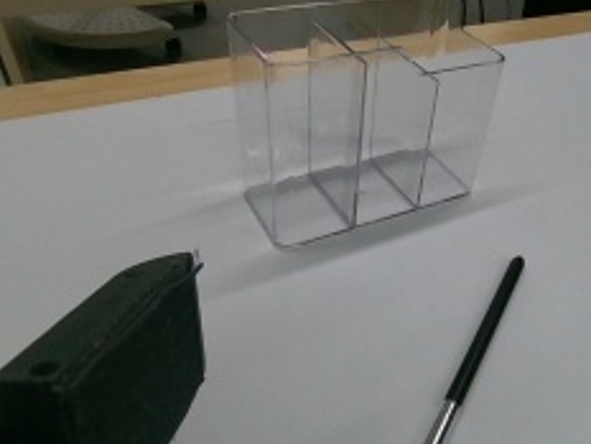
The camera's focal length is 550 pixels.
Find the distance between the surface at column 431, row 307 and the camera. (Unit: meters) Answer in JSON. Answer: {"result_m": 0.258}
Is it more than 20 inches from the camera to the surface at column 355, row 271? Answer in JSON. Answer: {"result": false}
